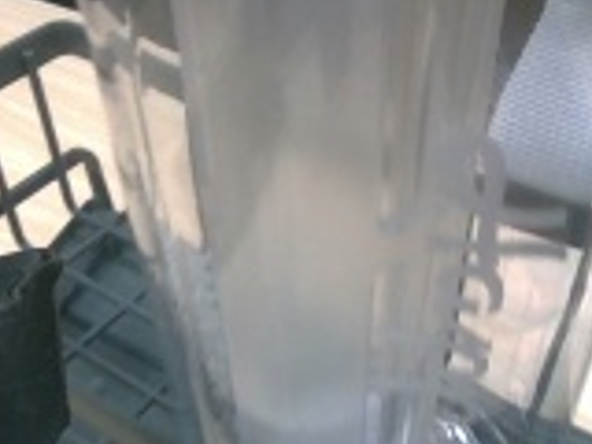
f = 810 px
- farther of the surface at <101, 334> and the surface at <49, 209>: surface at <49, 209>
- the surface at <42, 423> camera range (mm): 89
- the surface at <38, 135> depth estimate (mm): 373
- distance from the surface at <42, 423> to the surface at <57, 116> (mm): 319
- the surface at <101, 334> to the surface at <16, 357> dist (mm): 164
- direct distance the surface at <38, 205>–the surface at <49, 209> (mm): 6
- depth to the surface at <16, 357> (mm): 83
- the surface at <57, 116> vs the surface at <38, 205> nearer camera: surface at <38, 205>
